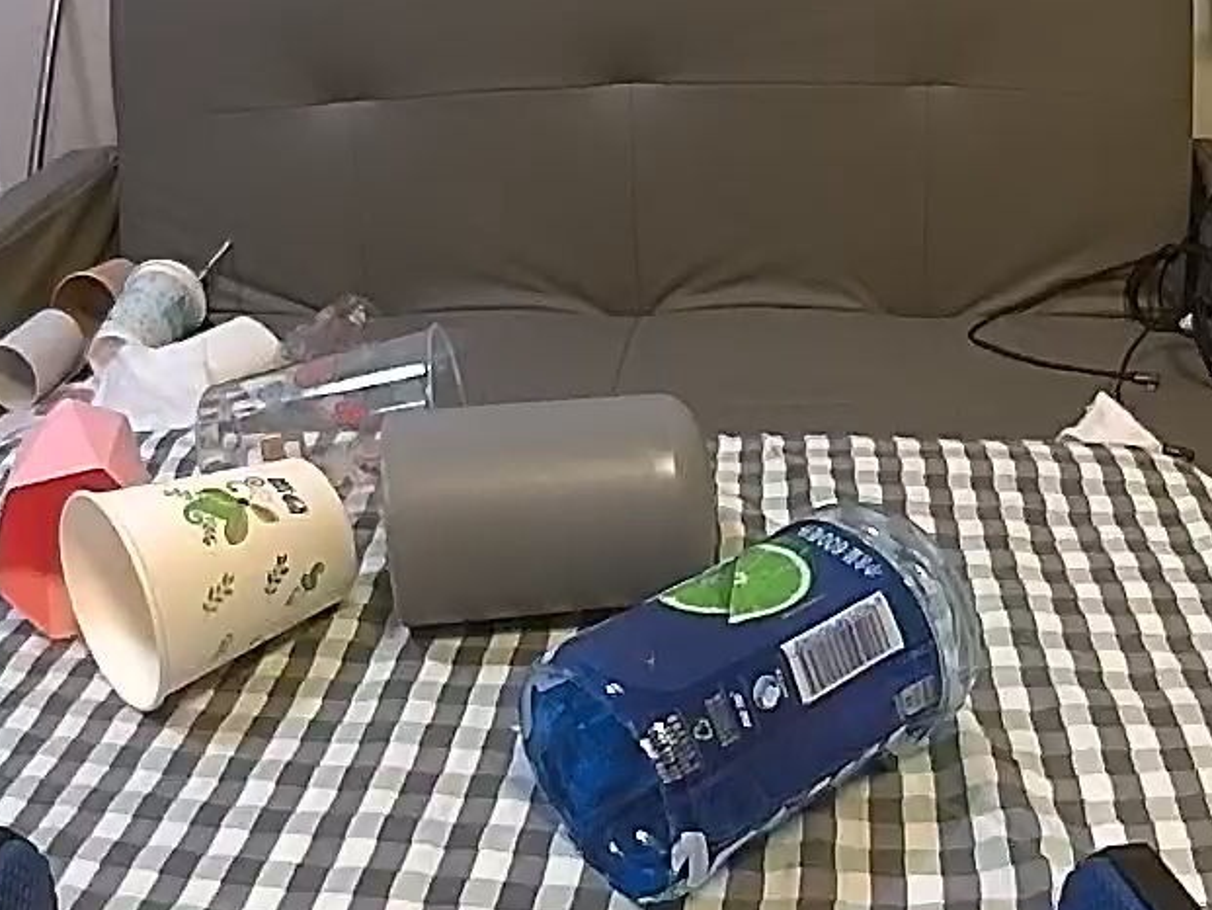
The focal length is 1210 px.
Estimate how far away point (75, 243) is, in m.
1.229
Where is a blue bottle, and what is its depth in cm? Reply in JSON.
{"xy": [709, 711], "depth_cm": 26.4}
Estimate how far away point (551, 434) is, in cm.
37.7
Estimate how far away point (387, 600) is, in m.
0.415
